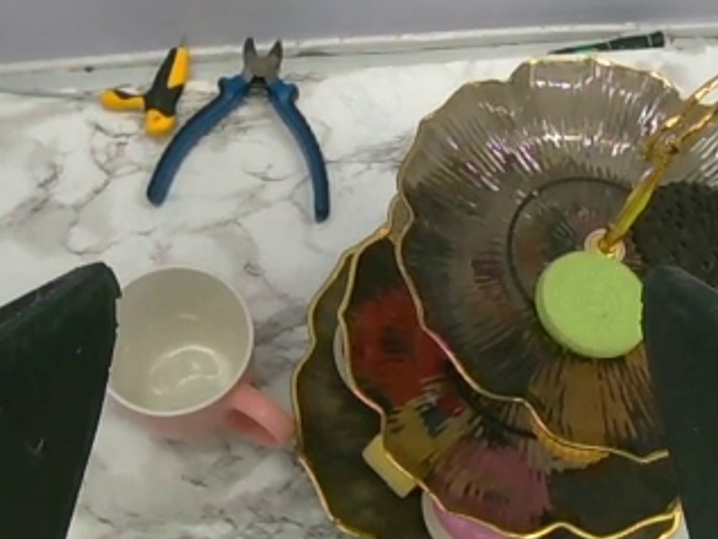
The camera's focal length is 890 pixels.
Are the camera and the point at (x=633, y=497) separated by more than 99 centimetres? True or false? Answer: false
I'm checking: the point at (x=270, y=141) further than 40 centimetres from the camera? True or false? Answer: true
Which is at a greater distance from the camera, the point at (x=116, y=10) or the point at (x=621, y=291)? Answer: Looks like the point at (x=116, y=10).
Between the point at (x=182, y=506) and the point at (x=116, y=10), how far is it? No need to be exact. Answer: Approximately 34 centimetres.
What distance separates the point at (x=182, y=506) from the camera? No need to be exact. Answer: 54 centimetres from the camera.
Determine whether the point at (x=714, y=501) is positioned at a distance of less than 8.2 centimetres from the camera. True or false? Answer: false
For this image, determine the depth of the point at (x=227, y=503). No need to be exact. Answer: It's roughly 54 centimetres from the lens.
